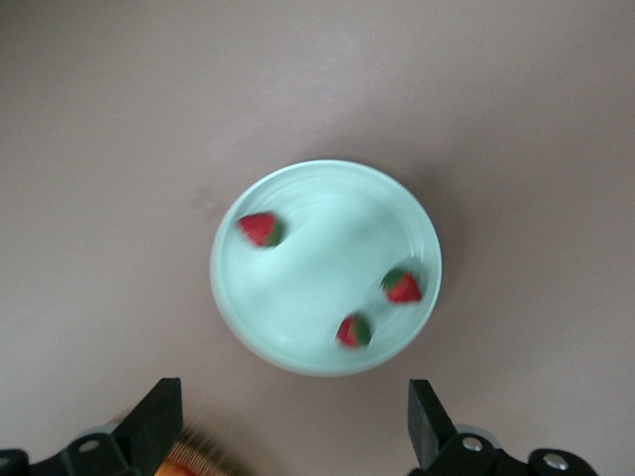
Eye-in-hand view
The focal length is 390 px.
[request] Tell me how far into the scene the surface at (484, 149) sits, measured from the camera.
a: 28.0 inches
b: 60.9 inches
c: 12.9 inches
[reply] c
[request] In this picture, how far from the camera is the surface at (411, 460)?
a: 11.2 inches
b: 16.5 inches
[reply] b
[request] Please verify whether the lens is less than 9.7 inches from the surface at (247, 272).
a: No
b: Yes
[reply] a
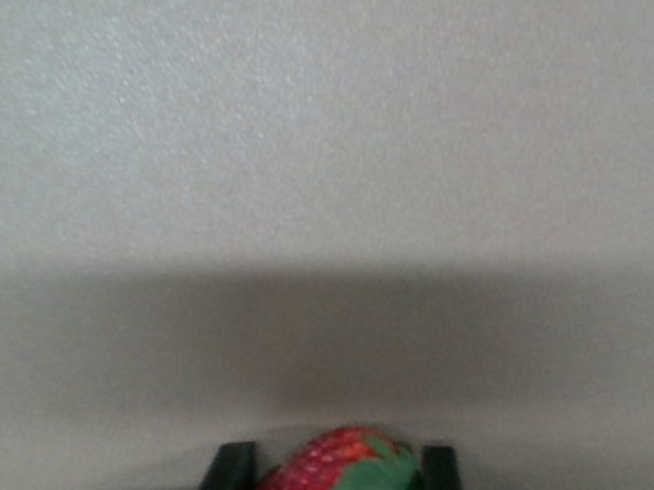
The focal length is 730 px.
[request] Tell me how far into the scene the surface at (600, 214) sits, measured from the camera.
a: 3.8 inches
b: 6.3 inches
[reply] b
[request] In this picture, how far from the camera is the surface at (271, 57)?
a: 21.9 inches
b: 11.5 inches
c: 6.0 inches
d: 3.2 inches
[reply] c
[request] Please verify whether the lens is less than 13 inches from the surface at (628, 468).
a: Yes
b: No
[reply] a
